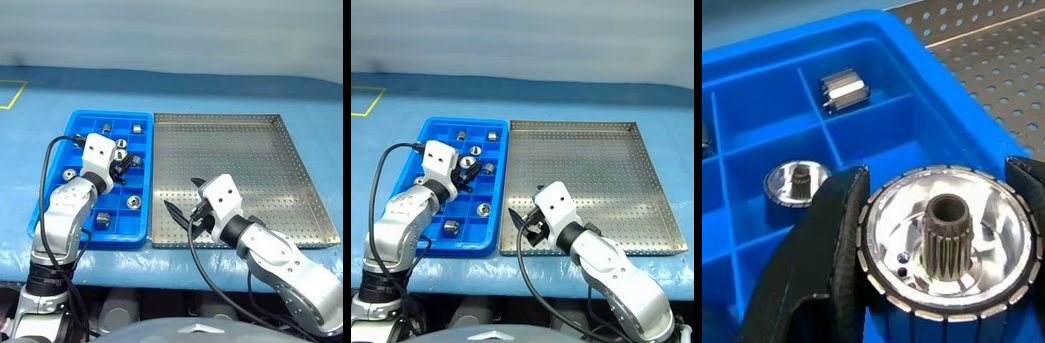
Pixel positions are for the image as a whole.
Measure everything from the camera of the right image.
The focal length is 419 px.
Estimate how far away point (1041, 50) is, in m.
0.313
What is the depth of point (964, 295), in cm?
7.3
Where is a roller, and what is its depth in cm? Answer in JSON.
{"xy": [947, 259], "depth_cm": 7.7}
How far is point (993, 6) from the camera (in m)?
0.342
